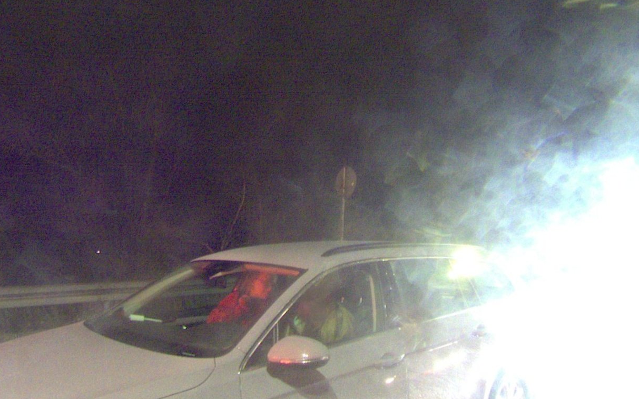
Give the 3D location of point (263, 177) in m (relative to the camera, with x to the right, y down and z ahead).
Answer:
(-1.81, -0.67, 16.51)

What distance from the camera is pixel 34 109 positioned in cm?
1306

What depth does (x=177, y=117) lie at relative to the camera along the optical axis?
16579 mm

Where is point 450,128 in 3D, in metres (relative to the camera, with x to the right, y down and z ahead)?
(6.31, -3.28, 26.70)

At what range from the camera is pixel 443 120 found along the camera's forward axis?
27.1m

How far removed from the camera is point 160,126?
54.7 feet

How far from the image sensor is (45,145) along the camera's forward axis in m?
14.9

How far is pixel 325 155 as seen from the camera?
2388cm

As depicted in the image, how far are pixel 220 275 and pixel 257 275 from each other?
25cm

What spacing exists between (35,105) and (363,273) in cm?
1266

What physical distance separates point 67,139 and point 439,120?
737 inches

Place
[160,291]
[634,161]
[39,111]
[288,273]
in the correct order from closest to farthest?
1. [288,273]
2. [160,291]
3. [39,111]
4. [634,161]

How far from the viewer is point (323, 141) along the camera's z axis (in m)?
24.2

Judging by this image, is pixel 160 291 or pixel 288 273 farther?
pixel 160 291

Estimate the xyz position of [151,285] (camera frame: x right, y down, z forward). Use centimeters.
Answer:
(-115, 56, 344)

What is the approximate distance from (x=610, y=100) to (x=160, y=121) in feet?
143

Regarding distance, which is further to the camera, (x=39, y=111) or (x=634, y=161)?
(x=634, y=161)

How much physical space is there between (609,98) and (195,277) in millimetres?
53221

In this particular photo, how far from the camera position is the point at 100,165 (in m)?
17.4

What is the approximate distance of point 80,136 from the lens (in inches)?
631

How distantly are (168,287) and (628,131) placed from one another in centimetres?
4260

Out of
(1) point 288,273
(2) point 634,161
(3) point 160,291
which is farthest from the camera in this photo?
(2) point 634,161
